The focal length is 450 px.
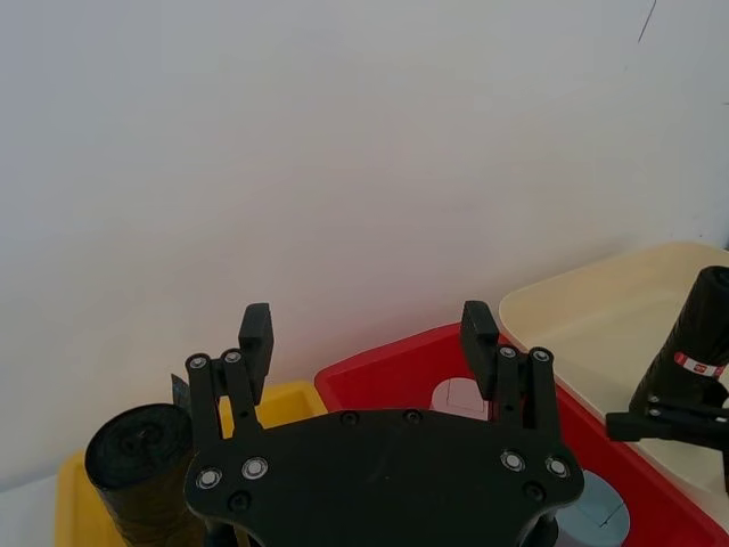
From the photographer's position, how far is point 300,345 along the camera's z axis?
43.6cm

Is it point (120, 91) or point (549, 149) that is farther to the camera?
point (549, 149)

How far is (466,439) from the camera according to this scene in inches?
4.14

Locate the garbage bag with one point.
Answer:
(694, 352)

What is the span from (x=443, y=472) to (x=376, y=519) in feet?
0.060

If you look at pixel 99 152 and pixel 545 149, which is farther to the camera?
pixel 545 149

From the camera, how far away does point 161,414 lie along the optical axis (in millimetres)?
220

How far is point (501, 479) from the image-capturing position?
96 millimetres

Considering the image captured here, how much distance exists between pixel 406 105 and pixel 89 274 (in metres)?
0.271

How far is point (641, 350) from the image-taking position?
20.03 inches

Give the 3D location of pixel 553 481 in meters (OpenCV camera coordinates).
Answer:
(0.041, 0.044, 0.097)

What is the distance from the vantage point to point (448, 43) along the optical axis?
1.155 feet

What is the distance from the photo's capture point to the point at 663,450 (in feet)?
1.300

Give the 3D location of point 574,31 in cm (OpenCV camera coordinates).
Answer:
(18.8, -22.2, 39.9)

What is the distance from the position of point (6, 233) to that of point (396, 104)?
0.287 m

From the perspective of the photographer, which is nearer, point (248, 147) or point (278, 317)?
point (248, 147)

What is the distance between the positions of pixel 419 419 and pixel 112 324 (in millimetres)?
311

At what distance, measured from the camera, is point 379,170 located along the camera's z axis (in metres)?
0.381
